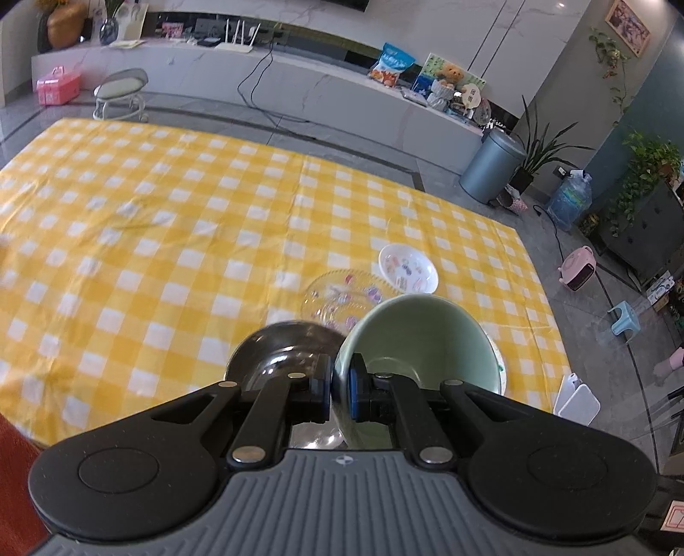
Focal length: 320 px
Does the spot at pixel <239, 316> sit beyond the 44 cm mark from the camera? no
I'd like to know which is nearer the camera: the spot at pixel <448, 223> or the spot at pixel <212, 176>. the spot at pixel <212, 176>
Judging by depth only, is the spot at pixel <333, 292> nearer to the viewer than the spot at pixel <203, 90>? yes
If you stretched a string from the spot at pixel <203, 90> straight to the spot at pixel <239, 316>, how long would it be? 161.0 cm
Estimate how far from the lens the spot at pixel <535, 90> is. 143.9 cm
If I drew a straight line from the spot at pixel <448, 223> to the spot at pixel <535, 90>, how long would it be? 170.5 cm
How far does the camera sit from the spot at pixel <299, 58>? 137.5 cm
